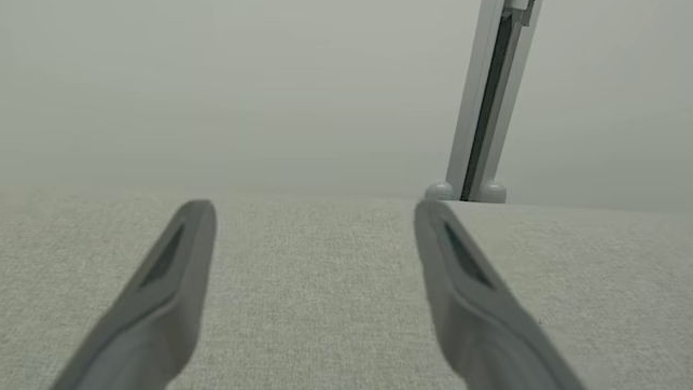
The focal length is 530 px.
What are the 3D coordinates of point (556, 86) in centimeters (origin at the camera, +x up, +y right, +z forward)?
(15.1, 29.1, 73.0)

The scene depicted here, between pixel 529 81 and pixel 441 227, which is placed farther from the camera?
pixel 529 81

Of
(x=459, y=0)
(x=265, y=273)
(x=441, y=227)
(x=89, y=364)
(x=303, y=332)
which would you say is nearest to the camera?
(x=89, y=364)

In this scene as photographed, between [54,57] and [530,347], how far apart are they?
0.716 meters

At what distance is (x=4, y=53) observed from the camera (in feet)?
2.074

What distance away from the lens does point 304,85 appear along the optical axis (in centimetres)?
68.7

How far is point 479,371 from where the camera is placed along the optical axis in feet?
0.252

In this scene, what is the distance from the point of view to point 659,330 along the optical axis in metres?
0.313

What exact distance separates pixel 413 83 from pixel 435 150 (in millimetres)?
106

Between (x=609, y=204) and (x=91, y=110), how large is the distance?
30.16 inches

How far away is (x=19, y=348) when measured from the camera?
0.842 ft

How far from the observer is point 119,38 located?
63.7 cm

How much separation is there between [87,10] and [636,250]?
633 mm

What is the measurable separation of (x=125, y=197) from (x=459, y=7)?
466mm

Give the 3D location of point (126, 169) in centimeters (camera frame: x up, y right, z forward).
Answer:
(3.6, -30.5, 72.1)

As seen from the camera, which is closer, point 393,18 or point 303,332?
point 303,332

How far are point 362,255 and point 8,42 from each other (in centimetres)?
55.6

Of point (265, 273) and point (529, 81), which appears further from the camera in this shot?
point (529, 81)

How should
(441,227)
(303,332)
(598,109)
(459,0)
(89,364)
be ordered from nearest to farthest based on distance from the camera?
(89,364) → (441,227) → (303,332) → (459,0) → (598,109)

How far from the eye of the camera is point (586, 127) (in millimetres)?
762

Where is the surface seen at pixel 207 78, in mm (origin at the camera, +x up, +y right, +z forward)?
(152, -179, 671)

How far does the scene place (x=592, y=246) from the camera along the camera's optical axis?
15.85 inches

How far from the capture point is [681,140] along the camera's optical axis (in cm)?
77.7
